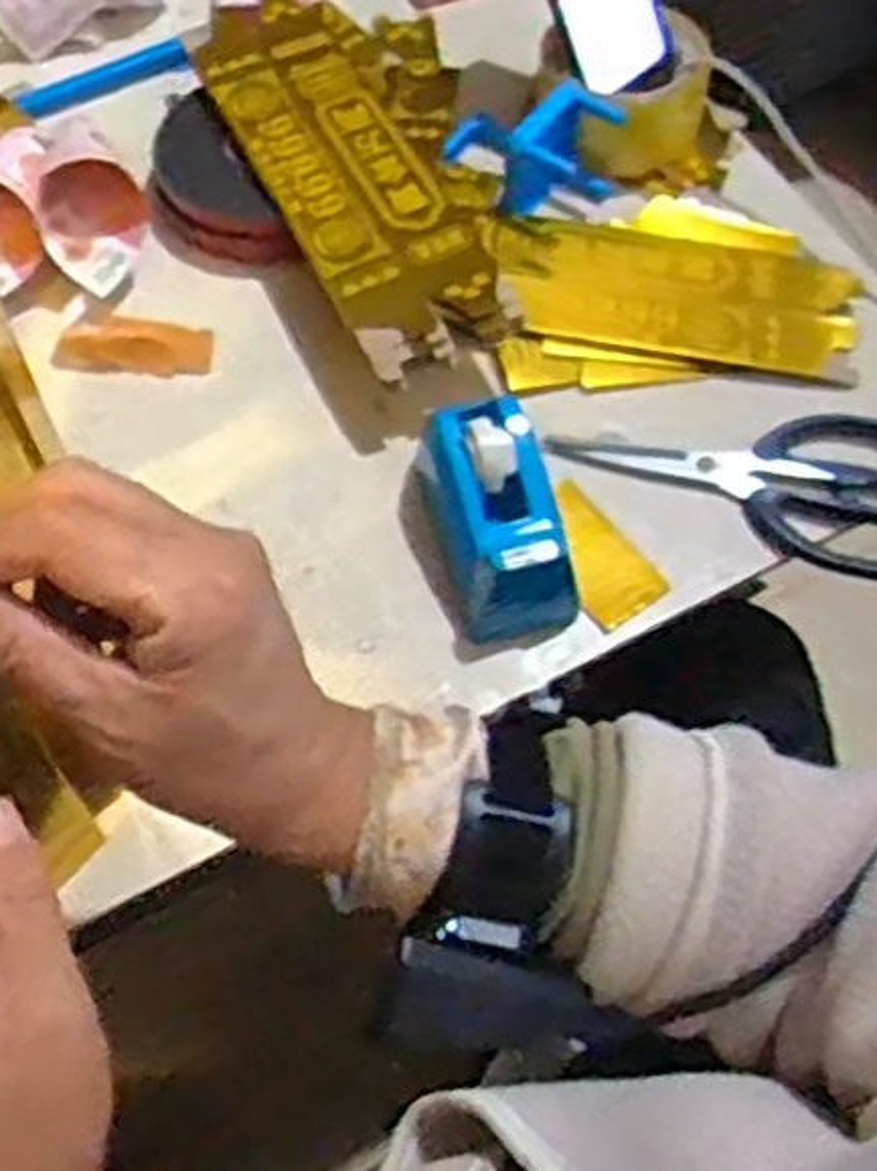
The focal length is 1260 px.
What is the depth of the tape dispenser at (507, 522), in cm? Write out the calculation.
Opposite edges: (461, 404), (530, 638)
True size: about 11.6 cm
Size in pixels = sqrt((530 - 461)^2 + (638 - 404)^2) = 244 px
Depth = focal length * true size / size in pixels = 1260 * 11.6 / 244 = 59.9 cm
